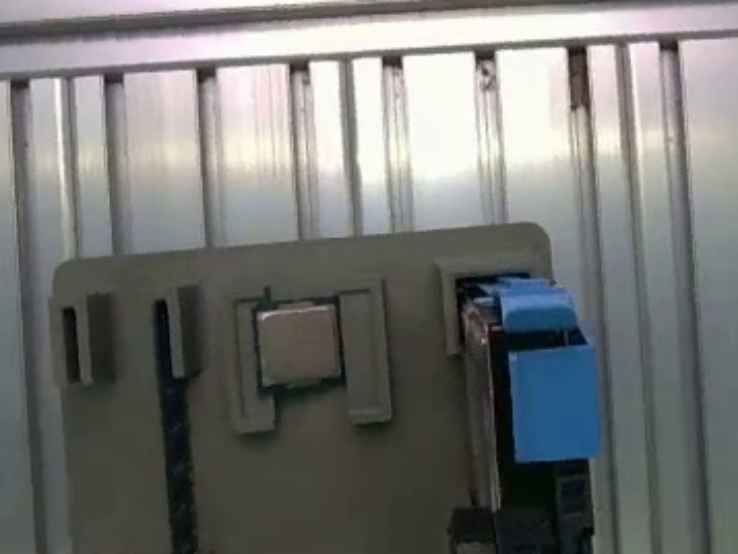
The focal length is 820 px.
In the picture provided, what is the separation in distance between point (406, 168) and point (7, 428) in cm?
20.3

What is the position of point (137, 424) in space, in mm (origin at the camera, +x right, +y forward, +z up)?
(-95, 351, -60)

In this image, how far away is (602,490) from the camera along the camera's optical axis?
35.2 cm

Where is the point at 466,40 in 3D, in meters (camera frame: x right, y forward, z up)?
(0.042, 0.346, 0.102)

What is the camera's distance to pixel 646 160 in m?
0.343

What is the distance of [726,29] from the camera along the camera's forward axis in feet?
1.108

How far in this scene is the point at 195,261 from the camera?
0.348 meters

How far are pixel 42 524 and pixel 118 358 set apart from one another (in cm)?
8.2

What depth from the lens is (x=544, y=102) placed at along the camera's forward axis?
34.6 centimetres

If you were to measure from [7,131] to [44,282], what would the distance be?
2.62 inches

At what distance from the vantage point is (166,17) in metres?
0.355

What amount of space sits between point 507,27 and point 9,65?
214 mm

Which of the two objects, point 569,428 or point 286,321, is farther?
point 286,321

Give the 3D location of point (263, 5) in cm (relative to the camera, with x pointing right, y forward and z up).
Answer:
(-4.5, 35.0, 11.7)

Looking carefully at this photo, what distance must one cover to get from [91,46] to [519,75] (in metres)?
0.184

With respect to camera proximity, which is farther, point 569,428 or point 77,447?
point 77,447

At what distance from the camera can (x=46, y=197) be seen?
0.361m

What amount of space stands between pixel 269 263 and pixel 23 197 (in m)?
0.113

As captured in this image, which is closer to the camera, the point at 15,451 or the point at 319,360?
the point at 319,360

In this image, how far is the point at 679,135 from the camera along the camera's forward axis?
1.132 feet

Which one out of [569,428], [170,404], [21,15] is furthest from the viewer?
[21,15]

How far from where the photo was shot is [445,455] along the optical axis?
1.123ft

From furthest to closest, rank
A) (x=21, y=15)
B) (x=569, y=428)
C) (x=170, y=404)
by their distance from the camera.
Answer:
(x=21, y=15)
(x=170, y=404)
(x=569, y=428)
